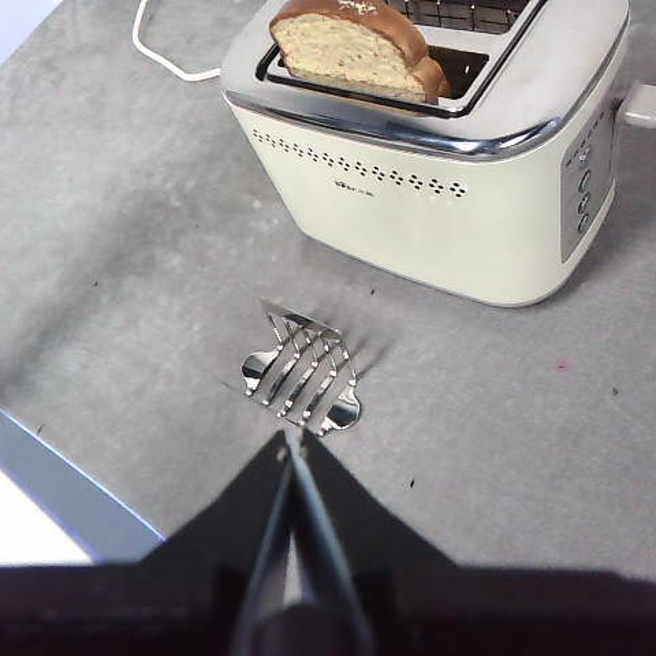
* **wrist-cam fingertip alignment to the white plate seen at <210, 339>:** no white plate visible
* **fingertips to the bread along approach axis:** 280 mm
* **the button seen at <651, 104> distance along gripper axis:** 266 mm
